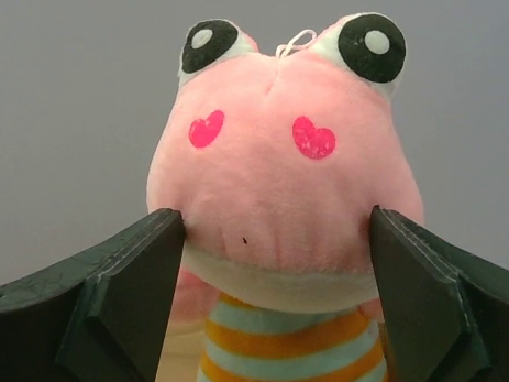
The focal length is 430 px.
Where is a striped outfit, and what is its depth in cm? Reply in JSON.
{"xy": [272, 364], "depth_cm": 17.0}
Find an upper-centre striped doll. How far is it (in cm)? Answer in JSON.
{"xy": [279, 155], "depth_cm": 13.6}
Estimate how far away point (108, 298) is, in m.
0.087
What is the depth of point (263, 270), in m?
0.135
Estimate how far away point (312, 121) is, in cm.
14.2
